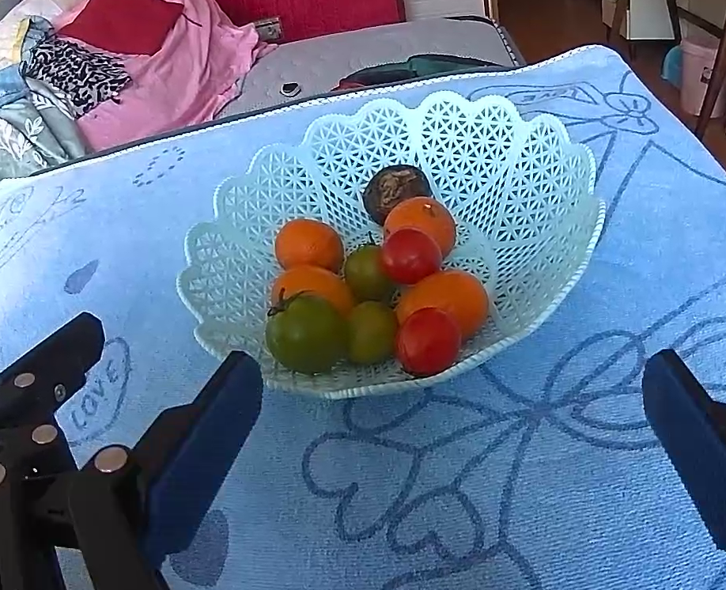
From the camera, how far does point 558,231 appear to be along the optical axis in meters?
0.225

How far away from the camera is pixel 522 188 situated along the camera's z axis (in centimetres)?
26.3

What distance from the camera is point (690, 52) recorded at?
5.045 feet

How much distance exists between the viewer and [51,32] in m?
1.300

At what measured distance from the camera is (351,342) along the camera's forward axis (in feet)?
0.716

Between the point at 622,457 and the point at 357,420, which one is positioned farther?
the point at 357,420

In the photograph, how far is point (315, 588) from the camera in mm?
169

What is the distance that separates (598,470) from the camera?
0.547ft

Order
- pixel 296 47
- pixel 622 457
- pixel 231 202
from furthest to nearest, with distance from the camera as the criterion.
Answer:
pixel 296 47 → pixel 231 202 → pixel 622 457

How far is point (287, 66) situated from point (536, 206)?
1.850 m

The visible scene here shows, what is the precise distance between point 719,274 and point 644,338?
67 millimetres

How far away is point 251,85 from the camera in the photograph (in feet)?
5.698

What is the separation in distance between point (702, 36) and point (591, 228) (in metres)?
2.375

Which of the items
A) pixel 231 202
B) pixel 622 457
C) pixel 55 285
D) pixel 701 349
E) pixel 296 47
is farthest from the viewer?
pixel 296 47

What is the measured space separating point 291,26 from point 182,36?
4.469ft

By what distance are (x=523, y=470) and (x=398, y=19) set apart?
10.116ft

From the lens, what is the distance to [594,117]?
1.110ft

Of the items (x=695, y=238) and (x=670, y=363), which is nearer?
(x=670, y=363)

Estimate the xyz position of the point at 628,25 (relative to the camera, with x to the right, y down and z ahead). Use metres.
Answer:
(1.438, -1.474, 2.092)

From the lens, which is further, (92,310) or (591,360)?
(92,310)

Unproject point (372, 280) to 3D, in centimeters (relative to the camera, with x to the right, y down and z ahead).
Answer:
(0.5, -0.7, 24.5)

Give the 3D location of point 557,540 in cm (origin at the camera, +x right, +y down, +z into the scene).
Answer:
(6.6, 9.3, 15.2)

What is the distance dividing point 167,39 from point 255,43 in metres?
0.543
